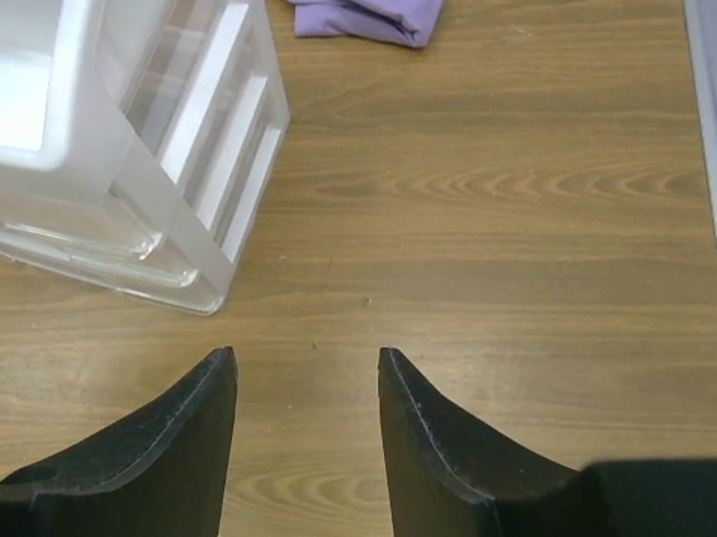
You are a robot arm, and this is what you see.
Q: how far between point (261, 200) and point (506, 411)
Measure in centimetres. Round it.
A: 23 cm
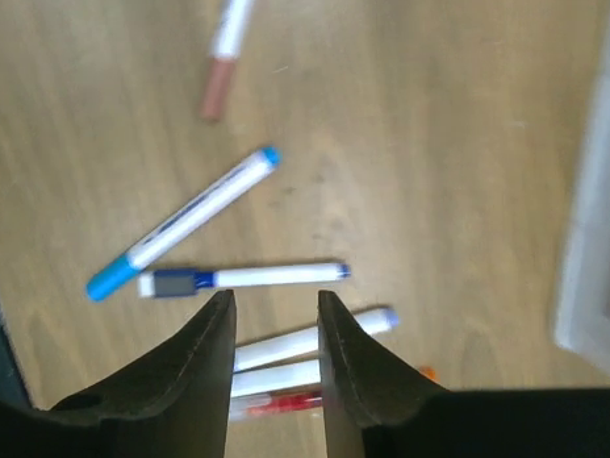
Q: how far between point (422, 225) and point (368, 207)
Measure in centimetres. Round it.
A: 3 cm
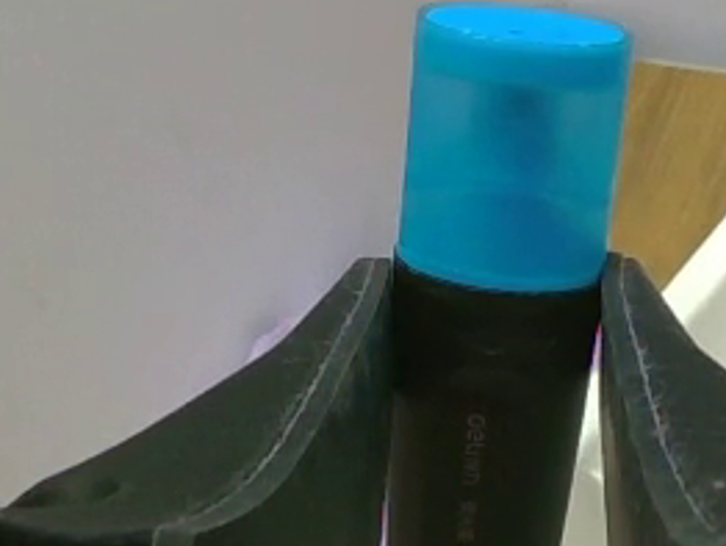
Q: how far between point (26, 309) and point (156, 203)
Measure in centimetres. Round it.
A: 7 cm
